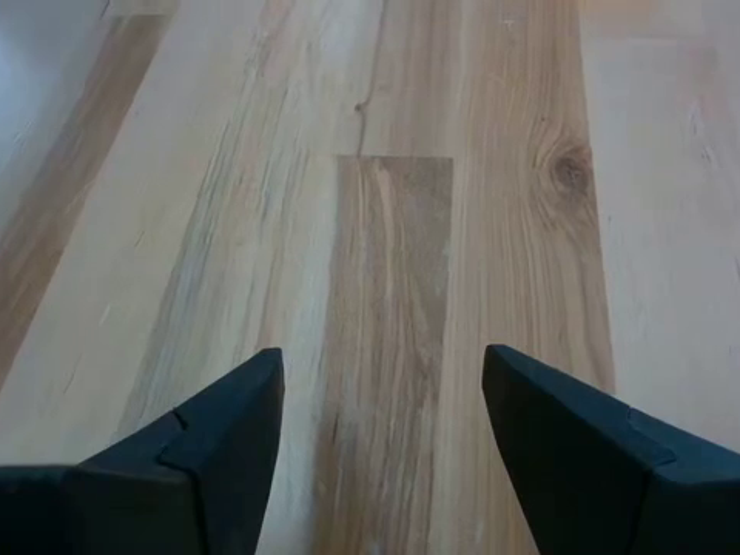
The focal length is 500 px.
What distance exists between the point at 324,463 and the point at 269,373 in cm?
4.8

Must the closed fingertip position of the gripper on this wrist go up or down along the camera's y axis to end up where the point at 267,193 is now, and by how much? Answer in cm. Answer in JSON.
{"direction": "up", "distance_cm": 4.9}

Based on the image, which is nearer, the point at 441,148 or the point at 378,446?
the point at 378,446

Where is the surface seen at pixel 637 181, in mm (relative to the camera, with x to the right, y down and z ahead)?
(82, -30, 160)

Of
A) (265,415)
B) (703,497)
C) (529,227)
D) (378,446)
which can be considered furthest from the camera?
(529,227)

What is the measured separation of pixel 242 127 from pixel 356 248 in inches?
2.84

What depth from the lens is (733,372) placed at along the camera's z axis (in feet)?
0.42

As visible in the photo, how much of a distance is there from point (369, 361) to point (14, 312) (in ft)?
0.39

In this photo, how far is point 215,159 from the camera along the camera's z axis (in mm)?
180

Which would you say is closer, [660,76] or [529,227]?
[529,227]

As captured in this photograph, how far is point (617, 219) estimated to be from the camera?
0.505ft

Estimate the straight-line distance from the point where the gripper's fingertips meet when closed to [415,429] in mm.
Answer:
28

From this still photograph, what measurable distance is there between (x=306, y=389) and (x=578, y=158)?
4.47 inches

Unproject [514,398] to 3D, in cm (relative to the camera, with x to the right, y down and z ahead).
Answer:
(2.6, 2.2, 9.2)

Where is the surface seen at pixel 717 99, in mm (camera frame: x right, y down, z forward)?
(115, -59, 173)

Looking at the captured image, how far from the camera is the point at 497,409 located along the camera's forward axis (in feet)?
0.33

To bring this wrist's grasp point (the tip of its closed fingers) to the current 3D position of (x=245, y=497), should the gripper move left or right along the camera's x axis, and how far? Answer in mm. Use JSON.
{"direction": "left", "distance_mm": 22}

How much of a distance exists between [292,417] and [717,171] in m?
0.15

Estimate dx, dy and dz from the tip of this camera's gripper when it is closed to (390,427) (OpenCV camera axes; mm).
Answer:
(3, 19, 19)

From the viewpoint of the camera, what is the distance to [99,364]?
5.65 inches

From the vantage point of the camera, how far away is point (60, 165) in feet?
0.61

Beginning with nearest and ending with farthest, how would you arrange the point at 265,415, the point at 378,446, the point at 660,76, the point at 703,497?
the point at 703,497 < the point at 265,415 < the point at 378,446 < the point at 660,76

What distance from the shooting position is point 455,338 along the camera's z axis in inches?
5.49

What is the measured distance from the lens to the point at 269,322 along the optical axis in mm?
146

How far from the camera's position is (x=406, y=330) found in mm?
142

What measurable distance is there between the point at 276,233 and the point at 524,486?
0.11 metres

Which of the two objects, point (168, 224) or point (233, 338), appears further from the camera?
point (168, 224)
